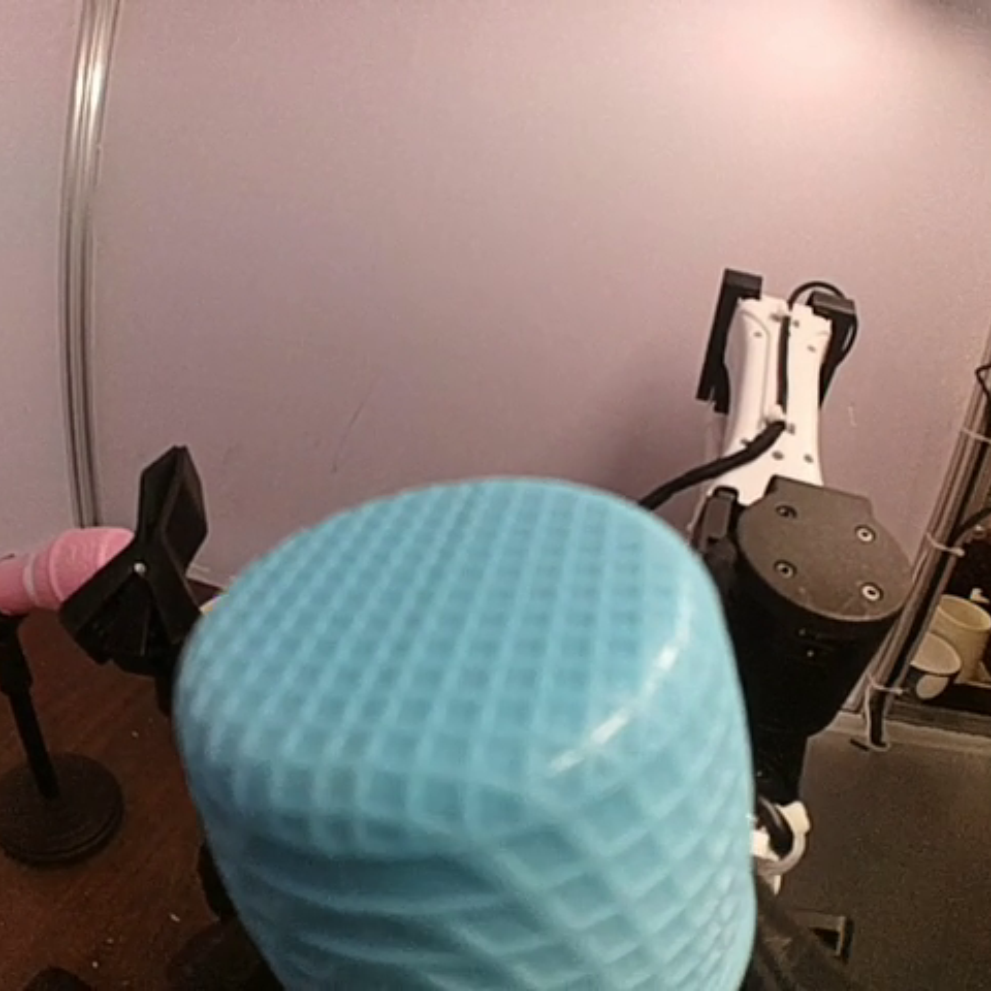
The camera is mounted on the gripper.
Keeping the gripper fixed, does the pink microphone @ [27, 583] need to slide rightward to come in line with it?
Yes

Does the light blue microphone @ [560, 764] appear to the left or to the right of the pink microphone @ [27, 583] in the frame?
Right

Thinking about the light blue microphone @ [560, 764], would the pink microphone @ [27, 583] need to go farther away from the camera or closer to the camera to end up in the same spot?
Closer

